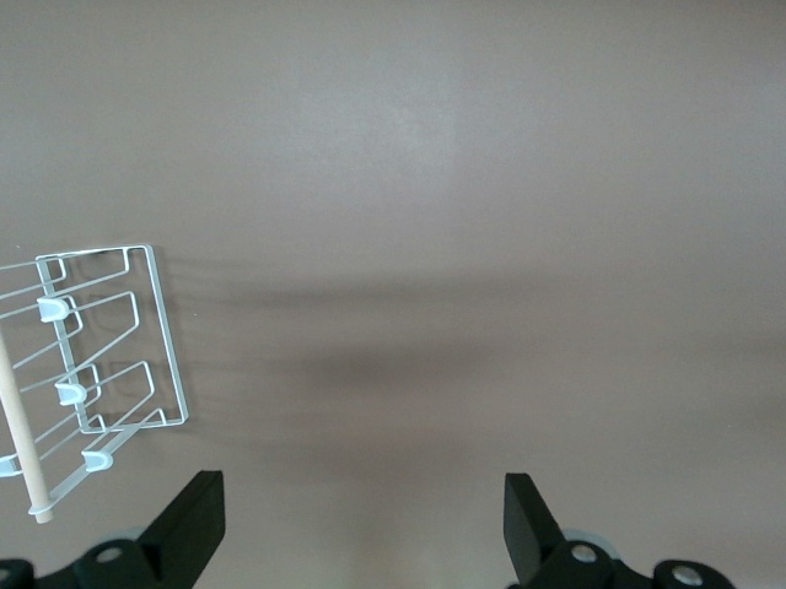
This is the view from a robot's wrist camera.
remaining stroke from fingertips to the rack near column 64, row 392 - 10.5 inches
camera-to-pale wooden dowel distance - 16.3 inches
L/R offset from the jaws to the pale wooden dowel - left by 13.0 inches
